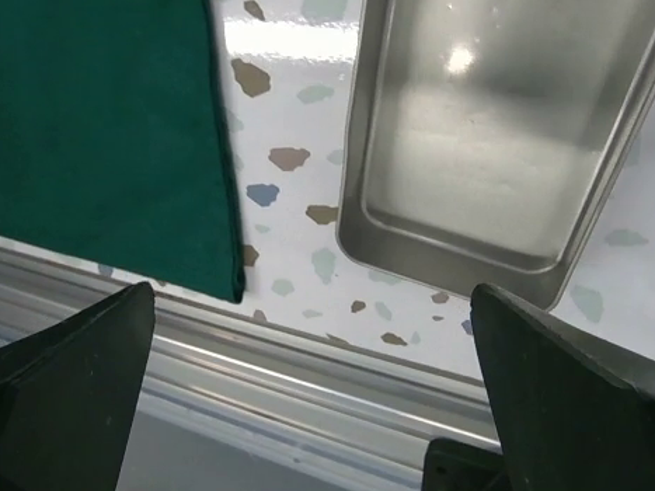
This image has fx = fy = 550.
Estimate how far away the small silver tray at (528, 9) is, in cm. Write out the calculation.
Actual size: about 10.0 cm
Edges: (358, 57), (654, 96)
Apparent size = sqrt((654 - 358)^2 + (96 - 57)^2) = 299 px
Distance = focal length * actual size / apparent size = 550 * 10.0 / 299 = 18.4 cm
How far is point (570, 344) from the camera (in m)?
0.098
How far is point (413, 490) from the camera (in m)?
0.334
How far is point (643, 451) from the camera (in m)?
0.071
